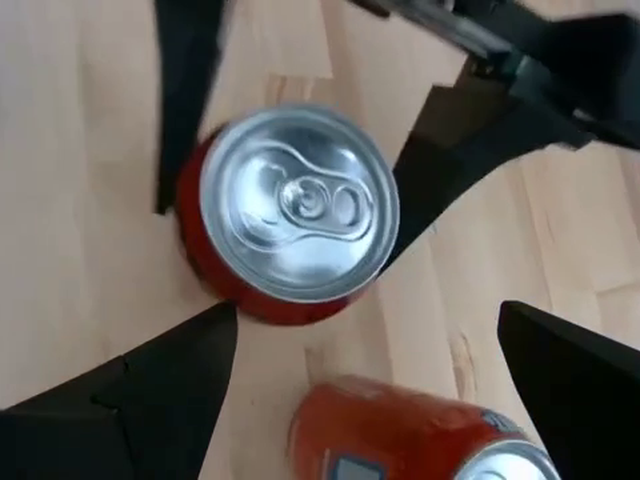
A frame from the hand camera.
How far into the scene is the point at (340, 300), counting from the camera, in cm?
11.0 centimeters
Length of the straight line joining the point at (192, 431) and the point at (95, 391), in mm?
24 millimeters
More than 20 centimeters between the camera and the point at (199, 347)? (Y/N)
N
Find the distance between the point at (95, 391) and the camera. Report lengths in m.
0.063 meters
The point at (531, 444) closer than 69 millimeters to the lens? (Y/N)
N
